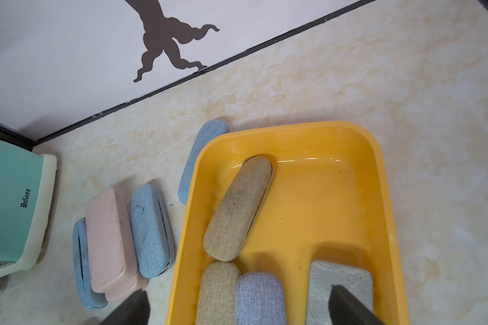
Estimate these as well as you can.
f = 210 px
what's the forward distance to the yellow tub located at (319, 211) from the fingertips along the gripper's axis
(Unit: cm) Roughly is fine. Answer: 20 centimeters.
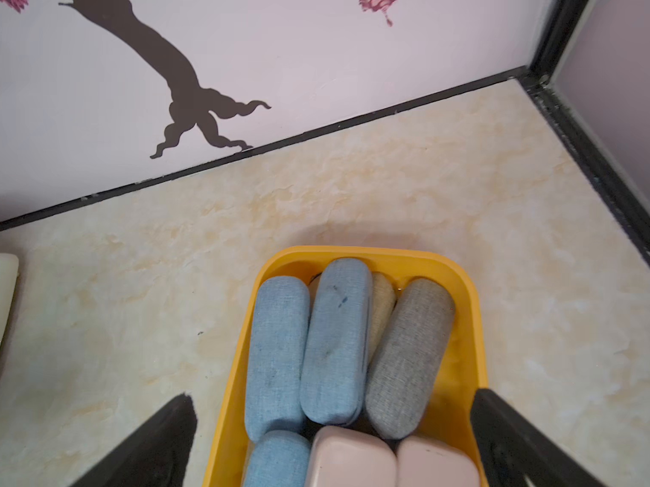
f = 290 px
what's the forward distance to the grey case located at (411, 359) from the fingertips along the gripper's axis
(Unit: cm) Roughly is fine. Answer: 15 centimeters.
